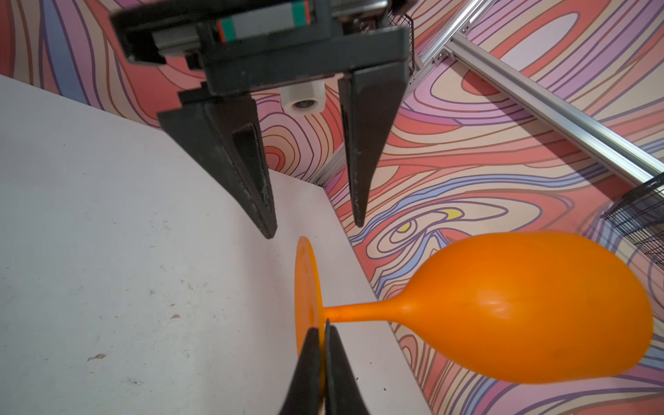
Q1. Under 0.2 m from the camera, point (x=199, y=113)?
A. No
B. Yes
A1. B

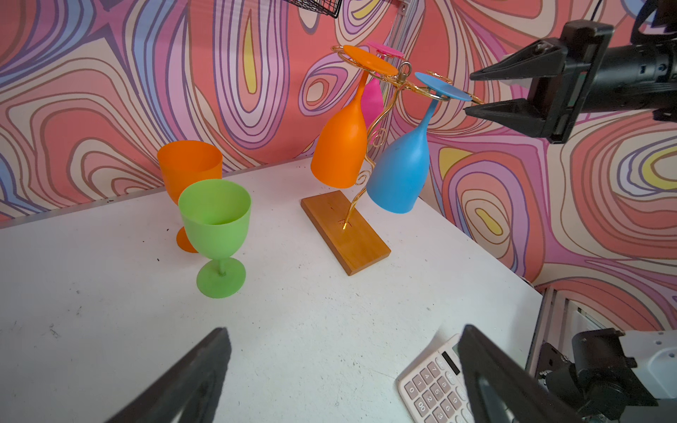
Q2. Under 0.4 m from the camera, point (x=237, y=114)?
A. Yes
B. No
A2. B

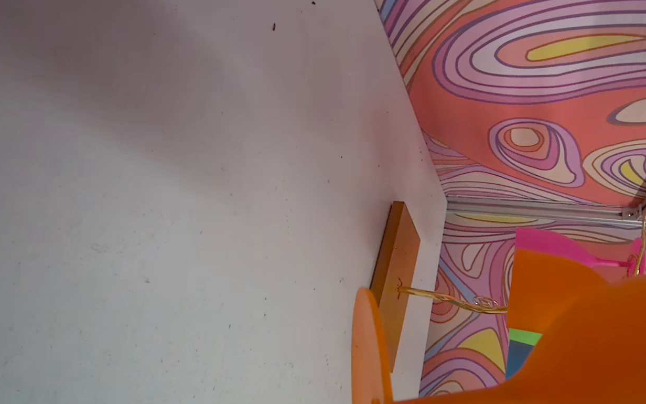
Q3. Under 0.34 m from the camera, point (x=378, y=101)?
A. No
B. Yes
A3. A

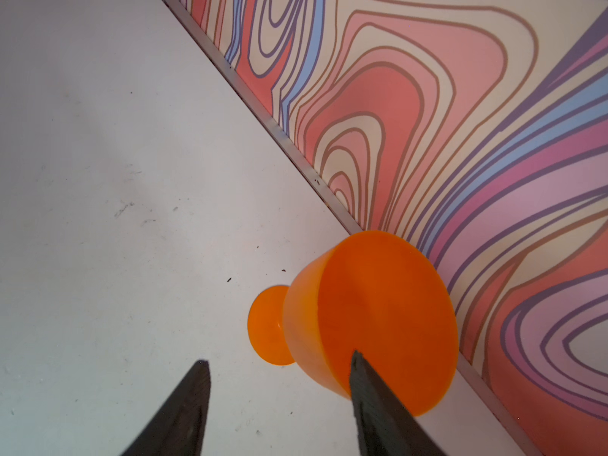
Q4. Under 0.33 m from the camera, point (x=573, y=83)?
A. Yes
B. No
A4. A

